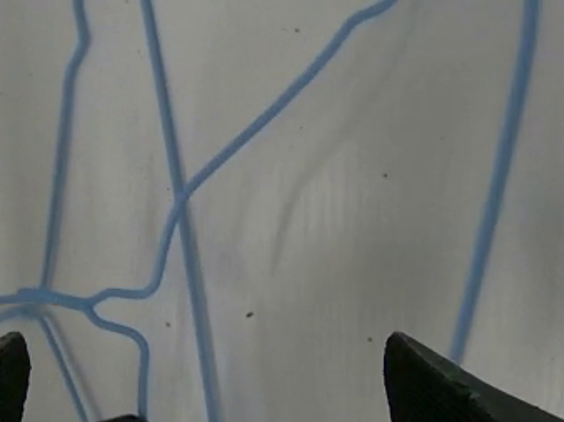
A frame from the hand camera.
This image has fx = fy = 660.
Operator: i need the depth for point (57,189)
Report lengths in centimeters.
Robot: 34.8 centimeters.
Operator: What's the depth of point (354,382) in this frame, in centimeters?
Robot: 26.2 centimeters.
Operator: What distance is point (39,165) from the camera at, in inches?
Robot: 14.0 inches.
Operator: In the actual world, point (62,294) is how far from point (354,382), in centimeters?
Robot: 17.7 centimeters.
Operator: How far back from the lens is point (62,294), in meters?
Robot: 0.351 meters.
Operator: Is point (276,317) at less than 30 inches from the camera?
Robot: Yes.
